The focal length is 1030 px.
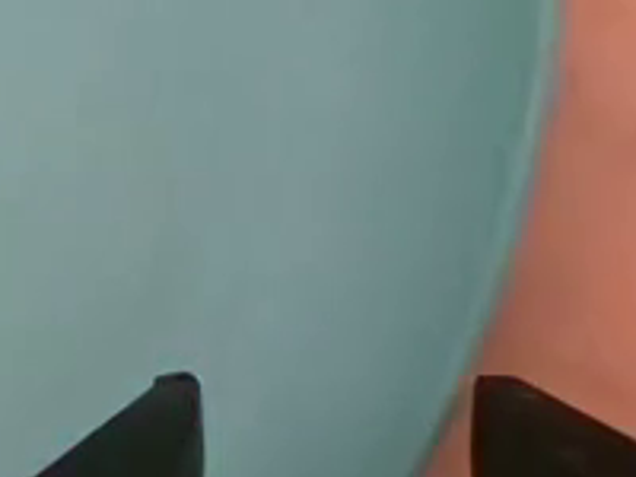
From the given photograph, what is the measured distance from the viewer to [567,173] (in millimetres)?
143

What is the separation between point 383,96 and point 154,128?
0.108 ft

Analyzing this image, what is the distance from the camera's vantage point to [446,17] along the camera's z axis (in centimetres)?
14.3

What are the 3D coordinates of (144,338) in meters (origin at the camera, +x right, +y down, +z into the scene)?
(-0.025, 0.014, 0.144)

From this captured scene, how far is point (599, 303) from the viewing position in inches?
5.53

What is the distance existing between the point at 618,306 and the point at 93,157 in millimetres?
76

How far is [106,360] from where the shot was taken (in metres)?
0.144

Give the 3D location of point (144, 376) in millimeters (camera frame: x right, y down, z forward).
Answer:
(-25, 19, 143)

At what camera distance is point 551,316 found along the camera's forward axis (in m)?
0.141

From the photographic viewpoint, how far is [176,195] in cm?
14.6

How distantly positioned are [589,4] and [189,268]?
0.066m

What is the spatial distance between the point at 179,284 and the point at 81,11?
0.043 m

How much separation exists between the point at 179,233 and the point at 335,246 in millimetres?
22

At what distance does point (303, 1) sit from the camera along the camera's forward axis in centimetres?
14.6

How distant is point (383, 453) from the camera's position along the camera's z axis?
13.9 centimetres

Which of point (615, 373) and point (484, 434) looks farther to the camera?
point (615, 373)

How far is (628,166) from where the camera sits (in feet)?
0.466

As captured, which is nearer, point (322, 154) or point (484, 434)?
point (484, 434)

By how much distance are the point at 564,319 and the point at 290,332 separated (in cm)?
3.7

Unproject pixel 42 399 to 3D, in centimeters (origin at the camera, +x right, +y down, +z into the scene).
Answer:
(-3.9, 2.3, 14.3)
